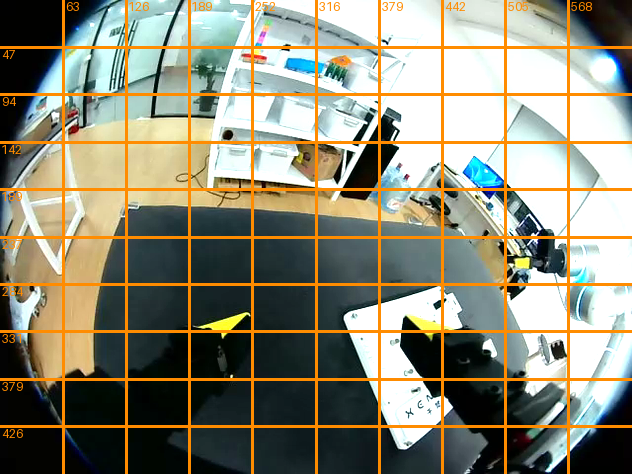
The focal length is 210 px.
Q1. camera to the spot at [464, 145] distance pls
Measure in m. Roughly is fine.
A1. approximately 2.2 m

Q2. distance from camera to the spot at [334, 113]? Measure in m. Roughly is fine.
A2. approximately 1.3 m

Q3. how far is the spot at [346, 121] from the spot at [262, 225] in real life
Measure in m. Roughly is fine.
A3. approximately 1.3 m

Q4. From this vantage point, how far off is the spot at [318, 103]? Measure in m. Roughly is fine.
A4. approximately 1.2 m

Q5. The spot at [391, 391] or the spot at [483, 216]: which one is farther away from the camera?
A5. the spot at [483, 216]

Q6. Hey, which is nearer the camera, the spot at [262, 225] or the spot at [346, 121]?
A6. the spot at [262, 225]

